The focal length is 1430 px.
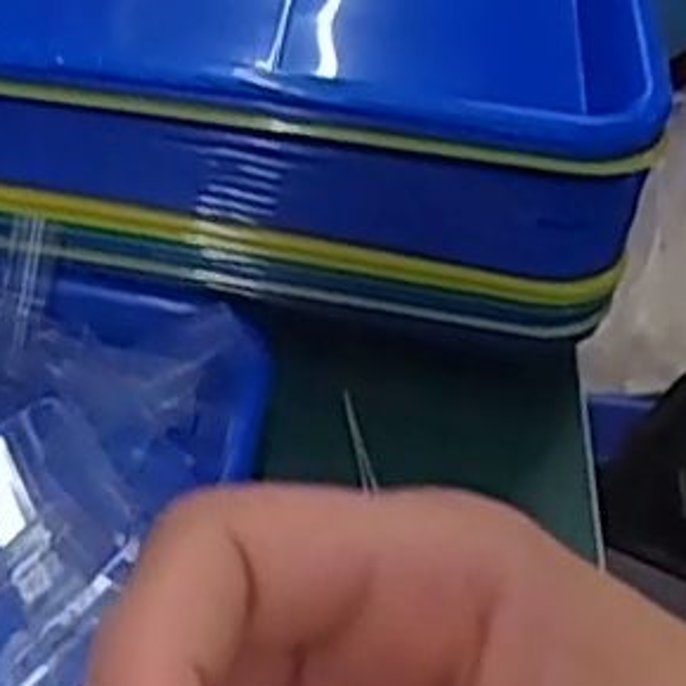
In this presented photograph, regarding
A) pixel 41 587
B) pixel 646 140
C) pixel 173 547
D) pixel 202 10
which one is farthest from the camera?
pixel 202 10

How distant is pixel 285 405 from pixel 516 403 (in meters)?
0.09

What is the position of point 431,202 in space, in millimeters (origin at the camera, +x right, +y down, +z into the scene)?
(27, -42, 435)

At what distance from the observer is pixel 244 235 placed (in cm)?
44.9

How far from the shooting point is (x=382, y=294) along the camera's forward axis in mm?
459

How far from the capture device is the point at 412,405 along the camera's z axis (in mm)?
511

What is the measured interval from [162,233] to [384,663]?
0.884 ft

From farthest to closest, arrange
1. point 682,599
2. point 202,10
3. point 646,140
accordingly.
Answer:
1. point 682,599
2. point 202,10
3. point 646,140

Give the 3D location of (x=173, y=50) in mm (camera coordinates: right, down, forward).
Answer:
(-66, -115, 559)

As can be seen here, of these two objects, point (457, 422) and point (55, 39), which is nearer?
point (457, 422)

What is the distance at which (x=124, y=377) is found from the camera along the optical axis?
1.454 feet

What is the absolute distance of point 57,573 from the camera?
14.59 inches

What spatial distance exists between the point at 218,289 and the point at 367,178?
2.55 inches

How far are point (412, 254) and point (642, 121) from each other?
0.08 metres

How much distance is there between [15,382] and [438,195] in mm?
138

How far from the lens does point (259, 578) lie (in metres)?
0.19

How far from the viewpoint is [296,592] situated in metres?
0.19

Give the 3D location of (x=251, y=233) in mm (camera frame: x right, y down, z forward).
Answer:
(-29, -34, 448)

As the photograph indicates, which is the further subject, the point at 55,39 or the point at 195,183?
the point at 55,39

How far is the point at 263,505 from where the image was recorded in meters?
0.19

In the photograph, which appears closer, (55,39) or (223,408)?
(223,408)

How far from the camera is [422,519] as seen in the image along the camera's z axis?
0.667 feet
